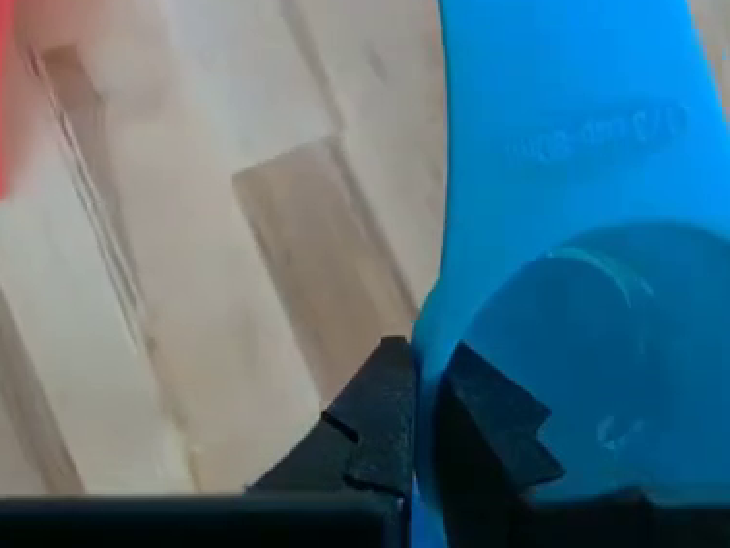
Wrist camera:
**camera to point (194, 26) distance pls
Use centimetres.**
21.0

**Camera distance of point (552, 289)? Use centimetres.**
11.9

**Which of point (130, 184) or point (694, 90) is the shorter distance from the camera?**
point (694, 90)

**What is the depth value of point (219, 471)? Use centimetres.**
21.9

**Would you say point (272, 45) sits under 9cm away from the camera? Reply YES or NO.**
NO

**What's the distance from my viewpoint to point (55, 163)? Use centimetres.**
21.2

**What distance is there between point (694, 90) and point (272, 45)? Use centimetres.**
15.6

